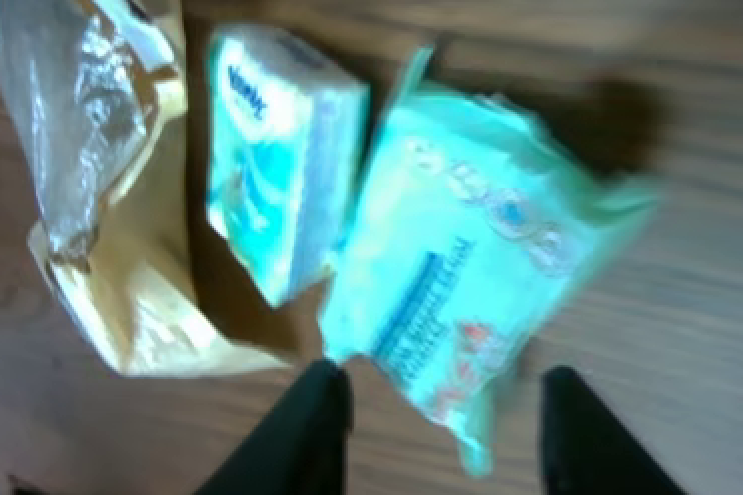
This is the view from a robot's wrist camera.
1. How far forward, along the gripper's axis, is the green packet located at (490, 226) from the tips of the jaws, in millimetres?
It's 84 millimetres.
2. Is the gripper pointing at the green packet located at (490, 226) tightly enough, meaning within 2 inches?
Yep
